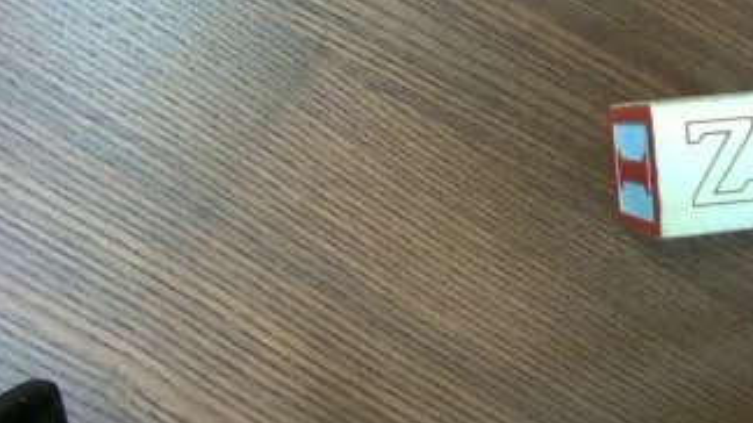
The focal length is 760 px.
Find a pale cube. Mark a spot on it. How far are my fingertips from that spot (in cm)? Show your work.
Where the fingertips would meet: at (435, 422), depth ≈ 9.5 cm
Pale cube: at (700, 145), depth ≈ 16.3 cm
Ahead = object depth - fingertip depth = 16.3 - 9.5 = 6.8 cm
Right of the fingertips ≈ 5.7 cm
Down from the fingertips ≈ -3.6 cm
Straight-line distance = √(ahead² + right² + down²) = √(6.8² + 5.7² + (-3.6)²) = 9.6 cm
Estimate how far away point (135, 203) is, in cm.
18.3
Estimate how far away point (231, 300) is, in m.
0.19
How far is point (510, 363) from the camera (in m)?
0.19
